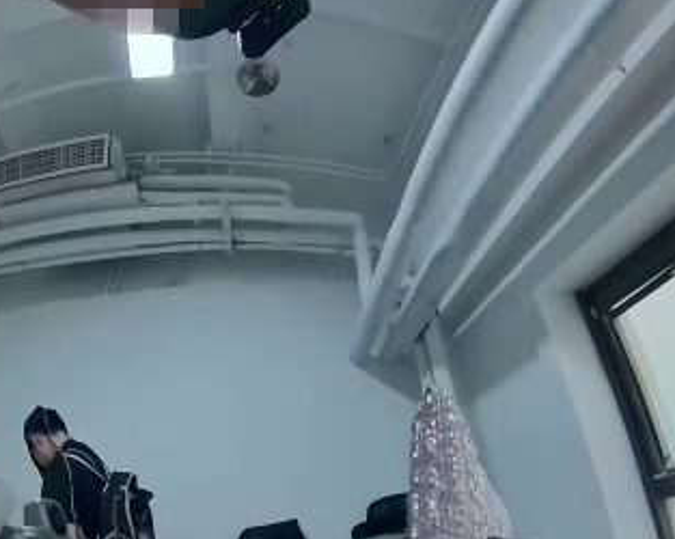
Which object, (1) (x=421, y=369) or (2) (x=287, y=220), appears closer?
(1) (x=421, y=369)

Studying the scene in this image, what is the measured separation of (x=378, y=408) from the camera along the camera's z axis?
6.210ft

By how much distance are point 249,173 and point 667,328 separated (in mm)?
2491

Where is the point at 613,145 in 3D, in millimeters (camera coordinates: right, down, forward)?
(833, -482, 830)

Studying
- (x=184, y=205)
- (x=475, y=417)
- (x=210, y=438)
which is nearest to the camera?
(x=475, y=417)

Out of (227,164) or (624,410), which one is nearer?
(624,410)

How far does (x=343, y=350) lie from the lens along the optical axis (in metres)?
2.137

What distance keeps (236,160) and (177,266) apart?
31.67 inches

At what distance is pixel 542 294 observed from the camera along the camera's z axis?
115.5 cm

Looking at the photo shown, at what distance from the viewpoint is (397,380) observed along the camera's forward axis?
203.6 centimetres

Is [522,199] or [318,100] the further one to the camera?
[318,100]

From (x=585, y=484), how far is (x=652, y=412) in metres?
0.426

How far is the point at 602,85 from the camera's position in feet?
2.371

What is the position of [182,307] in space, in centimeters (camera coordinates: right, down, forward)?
(-101.7, 20.1, 220.0)

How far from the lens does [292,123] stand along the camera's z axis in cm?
233.6

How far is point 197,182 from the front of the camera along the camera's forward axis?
2163mm

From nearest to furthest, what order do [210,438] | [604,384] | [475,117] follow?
[475,117]
[604,384]
[210,438]

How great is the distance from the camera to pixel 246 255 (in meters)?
2.520

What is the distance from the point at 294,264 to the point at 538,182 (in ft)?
5.972

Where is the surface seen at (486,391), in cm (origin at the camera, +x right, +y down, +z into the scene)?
(74.6, 61.0, 145.7)

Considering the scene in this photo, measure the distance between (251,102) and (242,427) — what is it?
1950 mm

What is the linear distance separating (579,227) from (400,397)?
149.0cm

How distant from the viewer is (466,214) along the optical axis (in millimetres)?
1118
